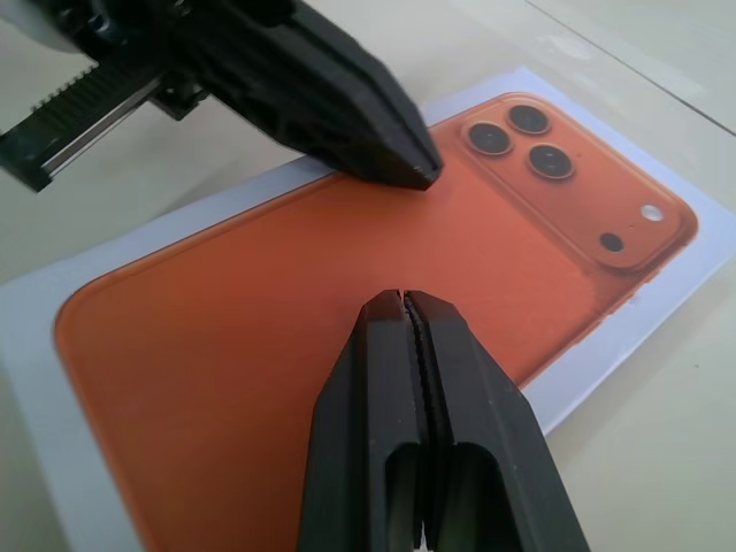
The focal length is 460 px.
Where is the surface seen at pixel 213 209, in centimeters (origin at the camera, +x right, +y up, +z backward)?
(-3.9, 1.7, -11.9)

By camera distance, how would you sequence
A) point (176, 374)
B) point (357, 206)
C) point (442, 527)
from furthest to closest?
point (357, 206), point (176, 374), point (442, 527)

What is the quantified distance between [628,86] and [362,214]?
18.2cm

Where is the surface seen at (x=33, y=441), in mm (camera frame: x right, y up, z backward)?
(-59, -30, -81)

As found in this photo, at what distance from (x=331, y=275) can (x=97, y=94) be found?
7.1 centimetres

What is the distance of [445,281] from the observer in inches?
4.49

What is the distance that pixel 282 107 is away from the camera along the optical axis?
11.0 cm

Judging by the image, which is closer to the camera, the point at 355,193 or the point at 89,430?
the point at 89,430

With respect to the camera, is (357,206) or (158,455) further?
(357,206)

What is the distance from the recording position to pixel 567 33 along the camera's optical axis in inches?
9.59

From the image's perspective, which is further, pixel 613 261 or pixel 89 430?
pixel 613 261

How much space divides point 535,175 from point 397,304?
7.7 centimetres

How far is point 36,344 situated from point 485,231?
108mm

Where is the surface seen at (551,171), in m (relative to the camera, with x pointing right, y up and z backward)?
(0.058, 0.032, -0.139)

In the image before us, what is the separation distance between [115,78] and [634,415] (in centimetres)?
16.2

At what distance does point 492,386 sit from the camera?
0.220ft

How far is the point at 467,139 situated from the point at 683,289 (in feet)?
0.242

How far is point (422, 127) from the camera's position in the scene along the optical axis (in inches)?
4.56

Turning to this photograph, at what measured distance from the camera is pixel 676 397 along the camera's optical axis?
0.423ft

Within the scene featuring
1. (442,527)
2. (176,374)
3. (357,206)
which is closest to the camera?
(442,527)

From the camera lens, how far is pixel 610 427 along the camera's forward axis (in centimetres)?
12.1

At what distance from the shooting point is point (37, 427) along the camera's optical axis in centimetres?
8.3

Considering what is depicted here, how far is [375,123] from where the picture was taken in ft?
0.351
